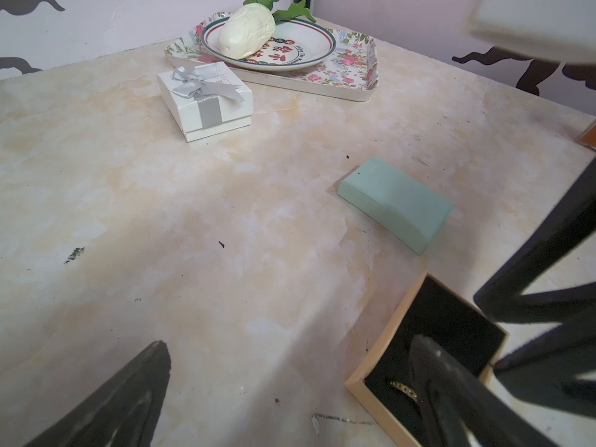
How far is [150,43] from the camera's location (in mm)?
394

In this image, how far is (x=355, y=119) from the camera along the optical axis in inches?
12.08

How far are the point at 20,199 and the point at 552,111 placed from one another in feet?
2.090

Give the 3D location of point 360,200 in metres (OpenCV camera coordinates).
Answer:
(0.053, -0.019, 0.214)

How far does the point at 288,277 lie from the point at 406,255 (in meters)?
0.094

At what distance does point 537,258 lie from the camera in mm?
106

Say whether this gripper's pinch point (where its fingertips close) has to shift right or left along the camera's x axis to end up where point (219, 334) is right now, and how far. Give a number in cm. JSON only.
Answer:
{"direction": "left", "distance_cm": 4.2}

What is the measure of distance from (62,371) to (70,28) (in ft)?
1.377

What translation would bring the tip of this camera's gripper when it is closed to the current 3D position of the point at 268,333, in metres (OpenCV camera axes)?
(-0.014, 0.015, 0.054)

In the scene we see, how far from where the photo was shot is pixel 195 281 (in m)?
0.164

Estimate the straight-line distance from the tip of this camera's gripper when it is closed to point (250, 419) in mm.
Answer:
57

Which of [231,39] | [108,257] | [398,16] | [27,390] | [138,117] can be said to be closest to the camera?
[27,390]

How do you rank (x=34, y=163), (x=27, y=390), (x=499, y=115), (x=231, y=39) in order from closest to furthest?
(x=27, y=390)
(x=34, y=163)
(x=231, y=39)
(x=499, y=115)

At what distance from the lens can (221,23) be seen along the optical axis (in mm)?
385

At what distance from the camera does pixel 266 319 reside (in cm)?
15.6

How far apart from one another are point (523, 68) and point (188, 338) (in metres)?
0.644

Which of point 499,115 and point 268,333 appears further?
point 499,115

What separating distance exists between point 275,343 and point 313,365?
2.4 centimetres

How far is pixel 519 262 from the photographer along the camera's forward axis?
11.0 centimetres

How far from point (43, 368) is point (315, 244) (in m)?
0.169

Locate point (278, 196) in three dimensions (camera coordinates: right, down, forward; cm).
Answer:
(-1.8, -2.3, 21.8)

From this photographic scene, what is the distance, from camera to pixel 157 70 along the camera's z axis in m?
0.326

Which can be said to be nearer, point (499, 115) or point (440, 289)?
point (440, 289)

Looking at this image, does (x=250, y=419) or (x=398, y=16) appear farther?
(x=398, y=16)

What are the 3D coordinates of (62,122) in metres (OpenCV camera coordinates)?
(-0.241, -0.096, 0.241)

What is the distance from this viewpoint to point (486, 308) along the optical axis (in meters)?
0.125

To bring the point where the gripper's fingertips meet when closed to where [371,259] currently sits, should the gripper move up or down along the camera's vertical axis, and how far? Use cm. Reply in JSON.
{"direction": "up", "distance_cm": 2.2}
